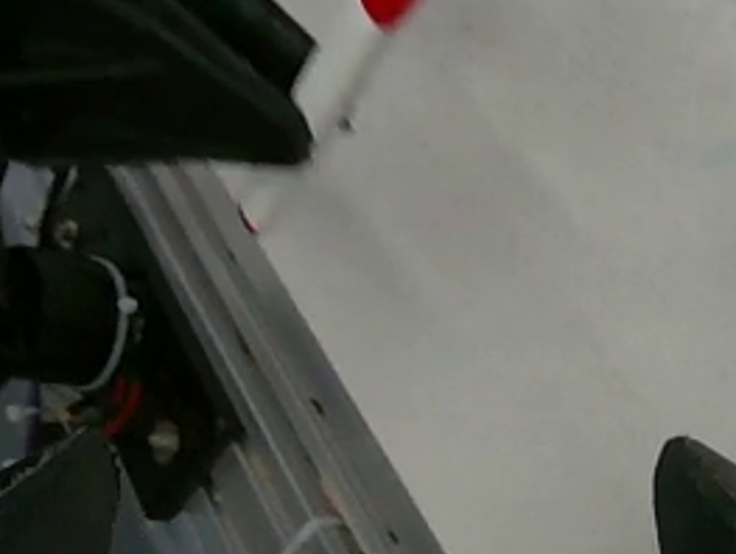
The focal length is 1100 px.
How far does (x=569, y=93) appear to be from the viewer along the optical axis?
0.385m

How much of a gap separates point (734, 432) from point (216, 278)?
277 mm

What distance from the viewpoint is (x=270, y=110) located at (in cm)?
23.5

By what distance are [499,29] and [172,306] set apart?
0.690 ft

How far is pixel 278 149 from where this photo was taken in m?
0.239

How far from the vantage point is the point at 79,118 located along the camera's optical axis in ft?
0.853

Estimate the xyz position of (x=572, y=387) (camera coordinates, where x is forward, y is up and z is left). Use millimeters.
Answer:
(362, -37, -68)

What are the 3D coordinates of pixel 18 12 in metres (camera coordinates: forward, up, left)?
(0.245, 0.057, 0.076)

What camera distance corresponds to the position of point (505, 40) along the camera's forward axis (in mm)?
412

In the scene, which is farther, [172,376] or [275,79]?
[172,376]

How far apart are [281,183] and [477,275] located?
12.6cm

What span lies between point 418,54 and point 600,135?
0.100 meters

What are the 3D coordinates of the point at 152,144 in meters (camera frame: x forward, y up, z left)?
(0.256, 0.030, 0.049)

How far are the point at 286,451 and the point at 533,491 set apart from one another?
136 millimetres

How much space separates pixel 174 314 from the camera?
1.720ft

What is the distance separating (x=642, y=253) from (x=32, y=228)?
390 millimetres

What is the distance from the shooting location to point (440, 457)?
1.307ft

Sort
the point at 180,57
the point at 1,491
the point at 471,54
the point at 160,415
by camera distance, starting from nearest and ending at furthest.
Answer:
the point at 1,491 → the point at 180,57 → the point at 471,54 → the point at 160,415

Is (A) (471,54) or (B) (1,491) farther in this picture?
(A) (471,54)

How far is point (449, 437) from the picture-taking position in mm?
397

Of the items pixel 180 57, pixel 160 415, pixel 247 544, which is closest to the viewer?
pixel 180 57

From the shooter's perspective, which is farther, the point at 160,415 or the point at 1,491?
the point at 160,415

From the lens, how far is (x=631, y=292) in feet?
1.158
